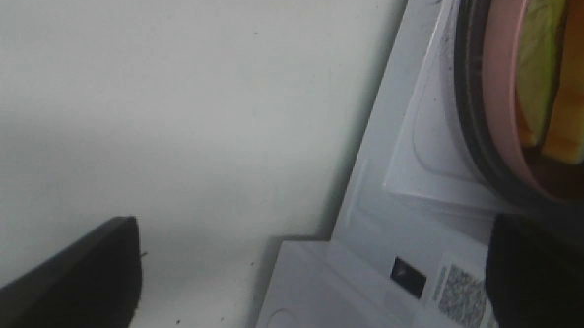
1. Going 40 centimetres along the direction the fingers point: short of the sandwich near column 581, row 53 still?
no
2. Left or right: where is the sandwich near column 581, row 53 relative to the jaws?
right
